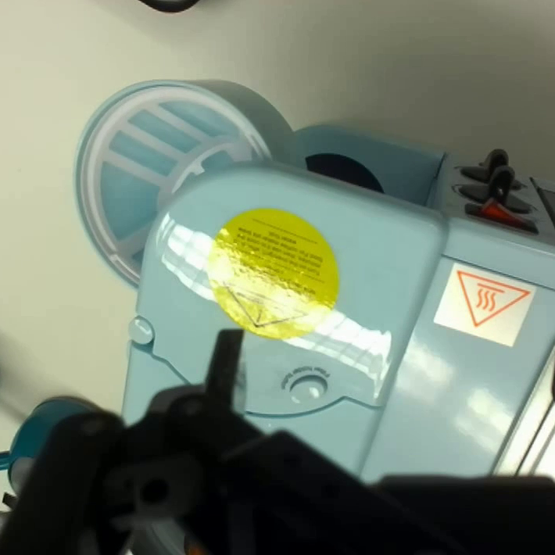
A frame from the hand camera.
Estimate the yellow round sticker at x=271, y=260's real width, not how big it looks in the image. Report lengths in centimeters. 6.5 centimeters
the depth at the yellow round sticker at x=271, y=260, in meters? 0.269 meters
